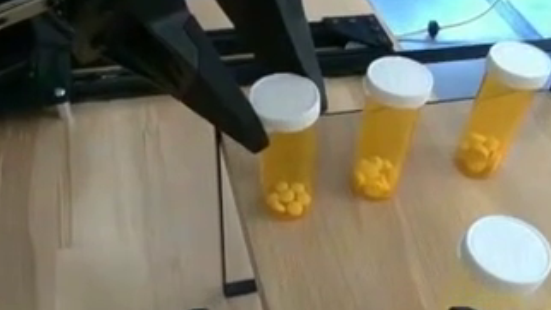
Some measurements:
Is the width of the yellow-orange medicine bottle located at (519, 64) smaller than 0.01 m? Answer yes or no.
No
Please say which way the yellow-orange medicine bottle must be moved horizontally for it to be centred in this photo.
Left
